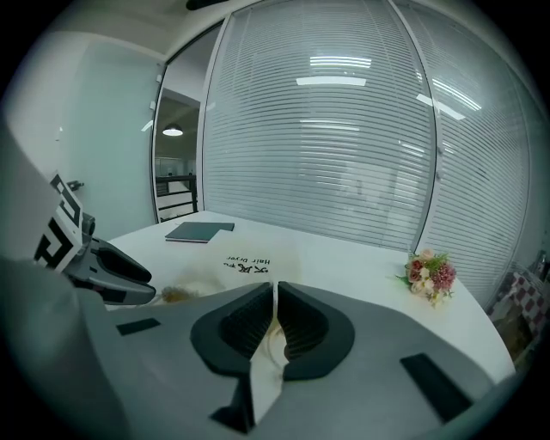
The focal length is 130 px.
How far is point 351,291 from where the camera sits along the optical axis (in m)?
0.227

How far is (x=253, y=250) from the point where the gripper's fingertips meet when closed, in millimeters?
252

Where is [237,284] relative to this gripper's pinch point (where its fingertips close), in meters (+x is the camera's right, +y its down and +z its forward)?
(-0.066, 0.071, 0.124)

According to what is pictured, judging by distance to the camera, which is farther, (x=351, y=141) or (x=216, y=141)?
(x=216, y=141)

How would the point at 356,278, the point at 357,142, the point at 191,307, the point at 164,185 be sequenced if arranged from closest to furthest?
1. the point at 191,307
2. the point at 356,278
3. the point at 357,142
4. the point at 164,185

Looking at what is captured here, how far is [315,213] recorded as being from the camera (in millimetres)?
502

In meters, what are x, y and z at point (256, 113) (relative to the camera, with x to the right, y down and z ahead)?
(-0.083, -0.471, 0.473)

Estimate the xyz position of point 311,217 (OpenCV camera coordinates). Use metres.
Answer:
(0.147, -0.010, 0.512)

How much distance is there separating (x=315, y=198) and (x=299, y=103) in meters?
0.389

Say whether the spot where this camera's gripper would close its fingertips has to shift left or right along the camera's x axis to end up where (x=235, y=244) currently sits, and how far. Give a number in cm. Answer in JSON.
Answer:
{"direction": "left", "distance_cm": 11.0}

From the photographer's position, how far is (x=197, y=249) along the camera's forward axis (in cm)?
32.7

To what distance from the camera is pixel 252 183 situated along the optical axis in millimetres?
573

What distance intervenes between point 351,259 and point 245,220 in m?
0.463

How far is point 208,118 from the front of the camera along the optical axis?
0.559 meters

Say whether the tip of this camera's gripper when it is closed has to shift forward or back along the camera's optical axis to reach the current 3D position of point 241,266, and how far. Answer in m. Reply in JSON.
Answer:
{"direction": "forward", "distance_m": 0.174}

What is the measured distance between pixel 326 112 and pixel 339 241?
1.603 ft

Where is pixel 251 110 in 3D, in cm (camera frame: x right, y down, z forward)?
(-10.9, -49.8, 47.5)

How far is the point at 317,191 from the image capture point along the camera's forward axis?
18.85 inches

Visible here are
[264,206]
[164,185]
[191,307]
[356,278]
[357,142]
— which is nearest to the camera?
[191,307]

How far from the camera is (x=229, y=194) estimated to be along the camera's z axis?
2.083 feet

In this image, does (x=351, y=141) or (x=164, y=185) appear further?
(x=164, y=185)

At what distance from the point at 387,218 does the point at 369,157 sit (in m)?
0.235

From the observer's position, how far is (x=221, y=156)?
1.955 ft

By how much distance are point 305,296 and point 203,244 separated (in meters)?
0.365

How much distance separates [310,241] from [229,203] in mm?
455

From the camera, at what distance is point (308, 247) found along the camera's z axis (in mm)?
394

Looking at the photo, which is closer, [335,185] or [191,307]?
[191,307]
